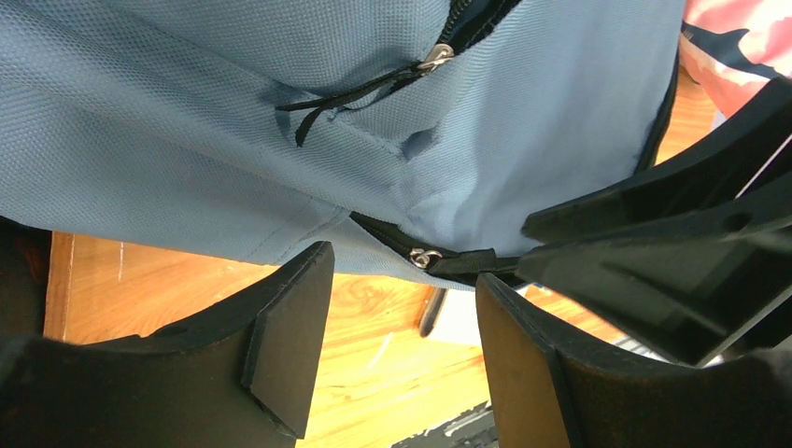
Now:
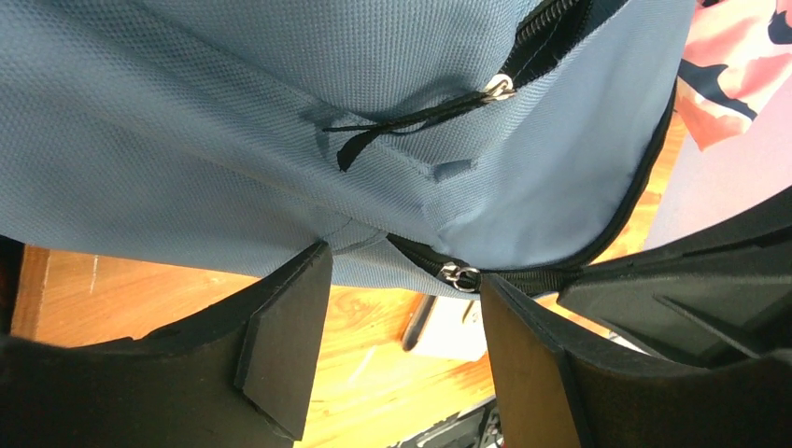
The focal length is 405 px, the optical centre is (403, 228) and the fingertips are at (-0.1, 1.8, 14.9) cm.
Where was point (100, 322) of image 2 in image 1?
[128, 308]
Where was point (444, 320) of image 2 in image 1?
[458, 307]
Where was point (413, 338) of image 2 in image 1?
[429, 324]
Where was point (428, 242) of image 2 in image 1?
[394, 221]
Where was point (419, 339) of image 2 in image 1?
[434, 325]
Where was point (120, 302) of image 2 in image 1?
[145, 289]
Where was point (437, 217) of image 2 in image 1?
[407, 196]
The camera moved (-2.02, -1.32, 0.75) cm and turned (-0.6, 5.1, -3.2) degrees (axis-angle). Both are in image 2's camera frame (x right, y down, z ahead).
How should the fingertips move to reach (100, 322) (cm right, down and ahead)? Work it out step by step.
In image 1: (128, 308)
Lens distortion: small
Without the rotation = (128, 308) rotated by (0.6, -5.1, 3.2) degrees = (68, 291)
Disparity in x = 68 - 100 = -32 px
Pixels from centre = 68 - 403 = -335 px
Depth = (focal length * move right - pixels from centre * move ahead) / disparity = (405 * (-2.02) - (-335) * 0.75) / (-32) = (-818.1 - (-251.25)) / (-32) = -566.85 / (-32) = 17.7 cm
Right of the camera ~ -13.5 cm
Down from the camera ~ 4.2 cm
Offset = (right, down, depth) - fingertips = (-13.5, 4.2, 17.7) - (-0.1, 1.8, 14.9) = (-13.4, 2.4, 2.8) cm
If I closed now, would that point be between the fingertips? no
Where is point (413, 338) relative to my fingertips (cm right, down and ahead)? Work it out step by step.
In image 1: (429, 324)
Lens distortion: small
Without the rotation = (429, 324) rotated by (0.6, -5.1, 3.2) degrees = (388, 320)
Disparity in x = 388 - 413 = -25 px
Pixels from centre = 388 - 403 = -15 px
Depth = (focal length * move right - pixels from centre * move ahead) / disparity = (405 * (-2.02) - (-15) * 0.75) / (-25) = (-818.1 - (-11.25)) / (-25) = -806.85 / (-25) = 32.3 cm
Right of the camera = (x - centre x) * depth / focal length = (413 - 403) * 32.3 / 405 = 0.8 cm
Down from the camera = (y - centre y) * depth / focal length = (338 - 228) * 32.3 / 405 = 8.8 cm
Offset = (right, down, depth) - fingertips = (0.8, 8.8, 32.3) - (-0.1, 1.8, 14.9) = (0.9, 7.0, 17.4) cm
If I closed now, would that point be between the fingertips? no
